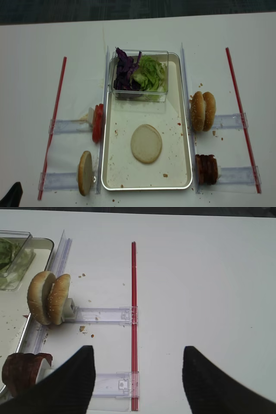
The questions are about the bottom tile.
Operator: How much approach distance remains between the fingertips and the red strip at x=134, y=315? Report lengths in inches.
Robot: 10.7 inches
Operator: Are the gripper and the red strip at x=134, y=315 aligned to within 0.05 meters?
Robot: No
